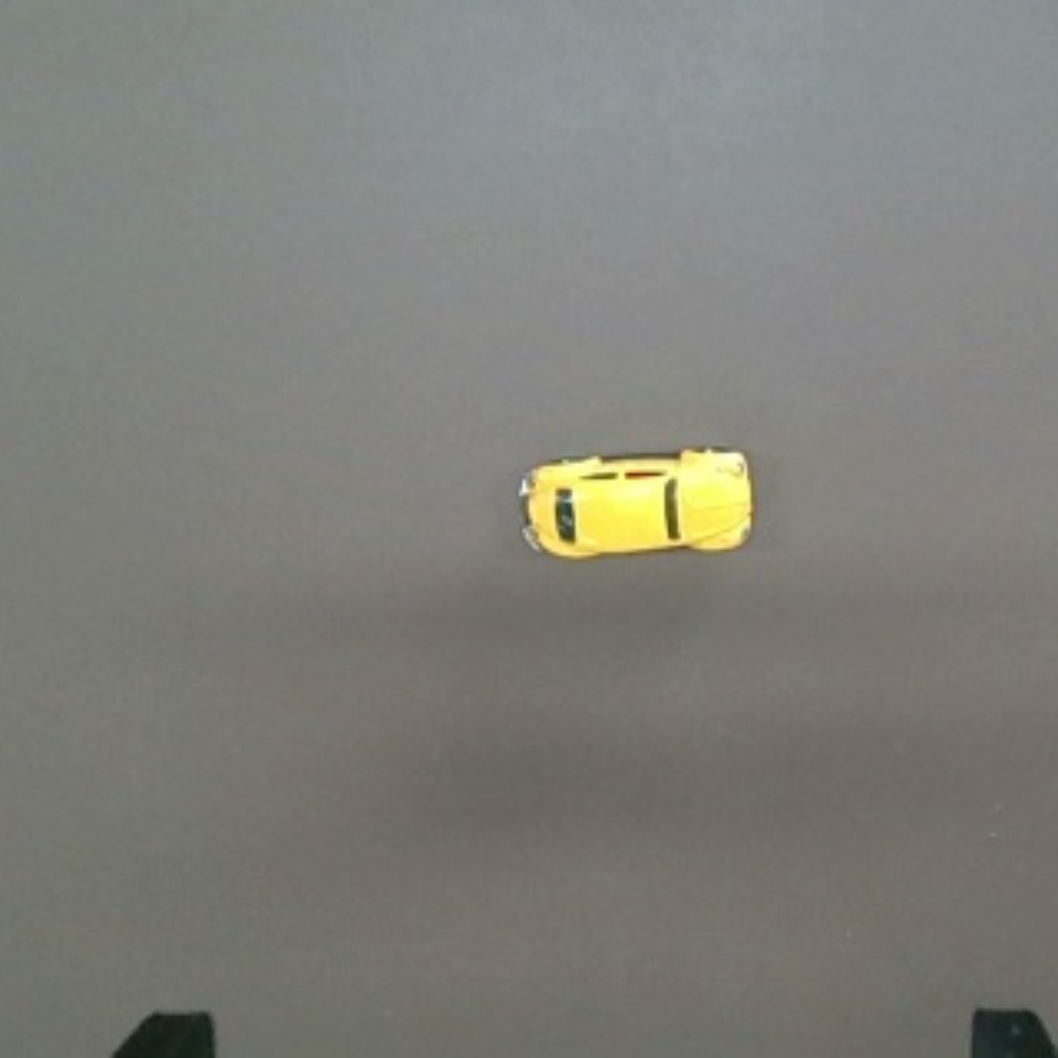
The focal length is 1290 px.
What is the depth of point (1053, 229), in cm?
59.8
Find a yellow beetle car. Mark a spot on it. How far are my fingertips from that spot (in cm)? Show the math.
Where the fingertips would meet: at (597, 1031), depth ~ 16.4 cm
Yellow beetle car: at (590, 507), depth ~ 59.6 cm
Forward = object depth - fingertip depth = 59.6 - 16.4 = 43.2 cm
Right of the fingertips ~ -3.0 cm
Down from the fingertips ~ -8.0 cm
Total distance = sqrt(forward**2 + right**2 + down**2) = sqrt(43.2**2 + (-3.0)**2 + (-8.0)**2) = 44.0 cm
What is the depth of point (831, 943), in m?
0.678
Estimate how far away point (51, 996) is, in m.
0.689
